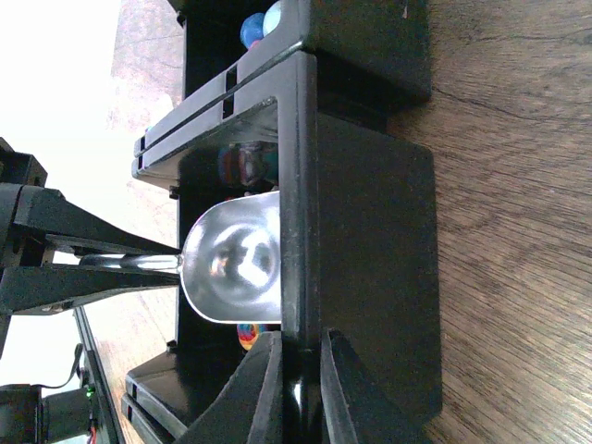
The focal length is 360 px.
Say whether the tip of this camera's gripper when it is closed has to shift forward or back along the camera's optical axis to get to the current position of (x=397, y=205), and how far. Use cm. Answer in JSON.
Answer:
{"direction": "forward", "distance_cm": 2.8}

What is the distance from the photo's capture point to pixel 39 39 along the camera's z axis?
1.922 feet

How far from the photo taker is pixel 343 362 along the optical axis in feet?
0.240

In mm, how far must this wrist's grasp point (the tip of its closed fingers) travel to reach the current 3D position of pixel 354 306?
21

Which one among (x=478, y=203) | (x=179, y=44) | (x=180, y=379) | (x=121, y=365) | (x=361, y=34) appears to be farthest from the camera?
(x=121, y=365)

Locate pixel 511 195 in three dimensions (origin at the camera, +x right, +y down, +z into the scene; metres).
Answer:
(0.074, -0.009, 0.121)

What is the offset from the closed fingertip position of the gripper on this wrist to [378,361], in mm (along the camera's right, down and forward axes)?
(24, 8, 16)

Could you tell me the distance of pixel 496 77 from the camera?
127mm

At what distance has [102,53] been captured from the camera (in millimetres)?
640

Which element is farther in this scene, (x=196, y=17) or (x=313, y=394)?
(x=196, y=17)

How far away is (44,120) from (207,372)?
2.105 ft

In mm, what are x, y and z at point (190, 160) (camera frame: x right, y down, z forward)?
(-46, -27, 161)

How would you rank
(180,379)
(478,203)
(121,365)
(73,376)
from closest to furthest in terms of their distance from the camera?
(478,203) → (180,379) → (121,365) → (73,376)

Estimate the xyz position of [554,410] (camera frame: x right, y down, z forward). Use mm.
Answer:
(79, 57, 109)

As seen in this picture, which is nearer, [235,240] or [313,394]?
[313,394]

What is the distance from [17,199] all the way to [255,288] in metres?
0.114

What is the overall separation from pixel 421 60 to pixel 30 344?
916mm

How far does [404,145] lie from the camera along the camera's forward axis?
128 mm

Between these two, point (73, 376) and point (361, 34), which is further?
point (73, 376)

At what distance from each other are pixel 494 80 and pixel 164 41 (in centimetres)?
38.8

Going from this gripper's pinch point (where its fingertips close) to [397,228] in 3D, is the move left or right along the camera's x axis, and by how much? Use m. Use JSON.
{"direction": "right", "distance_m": 0.033}

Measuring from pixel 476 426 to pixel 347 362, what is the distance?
8.7 centimetres

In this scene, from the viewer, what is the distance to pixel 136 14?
50.7 cm

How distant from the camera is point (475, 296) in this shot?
0.129 meters

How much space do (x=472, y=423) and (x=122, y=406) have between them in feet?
0.527

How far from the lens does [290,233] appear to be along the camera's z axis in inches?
3.51

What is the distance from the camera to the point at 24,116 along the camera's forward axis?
608 mm
